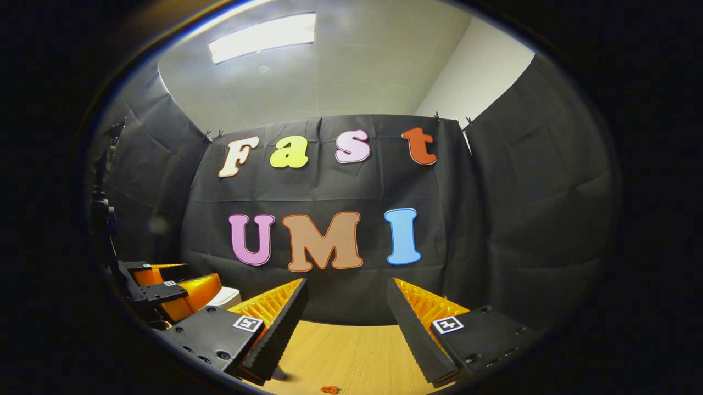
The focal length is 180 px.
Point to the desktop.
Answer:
[351, 356]

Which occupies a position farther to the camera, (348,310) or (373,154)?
(373,154)

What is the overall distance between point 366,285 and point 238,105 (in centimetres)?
262.8

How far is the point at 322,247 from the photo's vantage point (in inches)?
29.75

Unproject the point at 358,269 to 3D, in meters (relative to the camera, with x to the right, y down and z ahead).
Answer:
(0.055, 0.261, 0.731)

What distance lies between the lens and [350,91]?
5.899ft

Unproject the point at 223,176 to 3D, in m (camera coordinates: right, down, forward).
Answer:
(-0.730, -0.260, 0.888)

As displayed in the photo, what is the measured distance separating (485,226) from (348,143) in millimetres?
892

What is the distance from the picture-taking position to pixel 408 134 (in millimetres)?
934

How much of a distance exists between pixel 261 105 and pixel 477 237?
8.799 feet

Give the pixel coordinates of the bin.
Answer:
(226,297)

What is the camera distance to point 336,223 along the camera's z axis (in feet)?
2.55

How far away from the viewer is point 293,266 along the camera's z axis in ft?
2.46

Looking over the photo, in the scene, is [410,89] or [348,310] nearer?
[348,310]

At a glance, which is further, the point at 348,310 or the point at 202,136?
the point at 202,136

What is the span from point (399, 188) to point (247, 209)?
2.509 feet

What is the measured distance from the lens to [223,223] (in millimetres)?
819

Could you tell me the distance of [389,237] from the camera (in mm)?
754

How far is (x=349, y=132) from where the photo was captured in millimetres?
966
